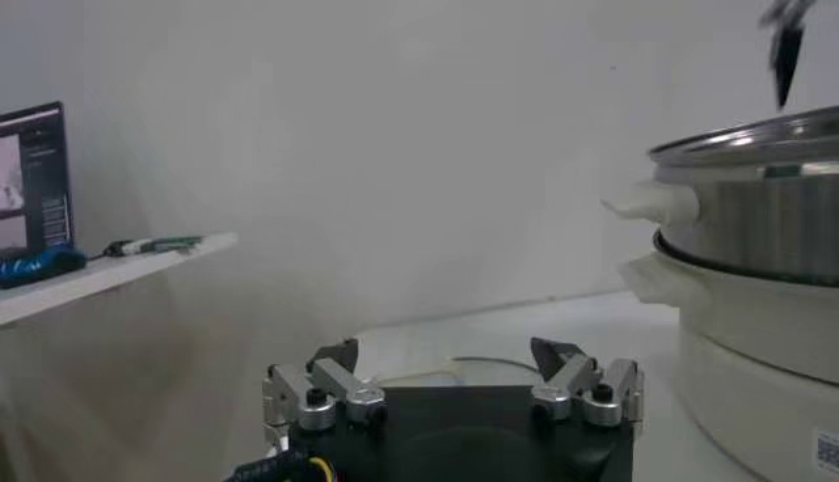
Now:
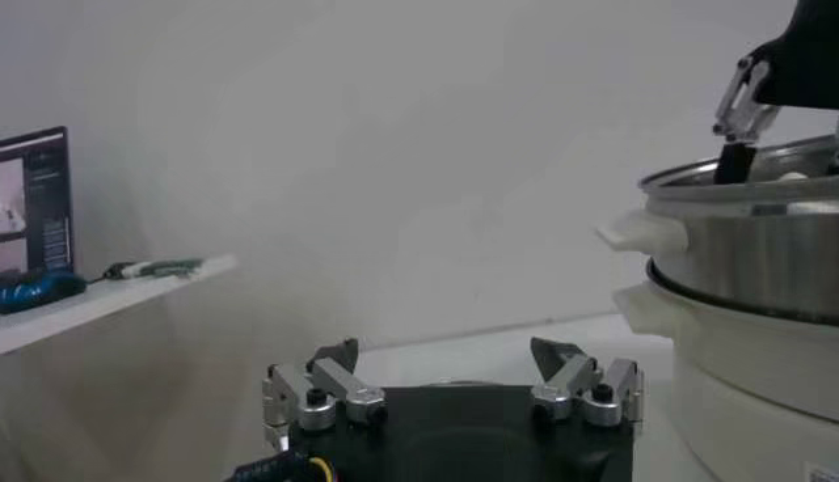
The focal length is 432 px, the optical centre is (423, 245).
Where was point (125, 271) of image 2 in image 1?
[125, 248]
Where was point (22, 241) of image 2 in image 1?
[21, 218]
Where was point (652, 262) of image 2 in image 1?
[659, 233]
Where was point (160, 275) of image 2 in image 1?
[160, 251]
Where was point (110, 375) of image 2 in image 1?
[114, 353]
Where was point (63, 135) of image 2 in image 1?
[59, 111]
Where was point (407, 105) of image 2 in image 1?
[408, 79]
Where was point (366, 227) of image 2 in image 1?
[367, 204]
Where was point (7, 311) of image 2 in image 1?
[7, 285]
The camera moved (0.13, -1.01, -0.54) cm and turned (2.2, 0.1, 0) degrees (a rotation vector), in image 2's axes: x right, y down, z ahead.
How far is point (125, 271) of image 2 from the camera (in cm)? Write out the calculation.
Same point in image 1: (125, 248)
Lens distortion: small
Corrected for the turn = (125, 248) rotated by (-2.2, -0.1, 0) degrees = (124, 265)
Shift in y = 265 - 271 = -6 px, too small to triangulate
Depth ≈ 59.8 cm
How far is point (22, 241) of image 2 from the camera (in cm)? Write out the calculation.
Same point in image 1: (21, 218)
Lens distortion: small
Corrected for the turn = (21, 218) rotated by (-2.2, -0.1, 0) degrees = (20, 235)
Shift in y = 235 - 241 = -6 px, too small to triangulate
Depth ≈ 66.8 cm
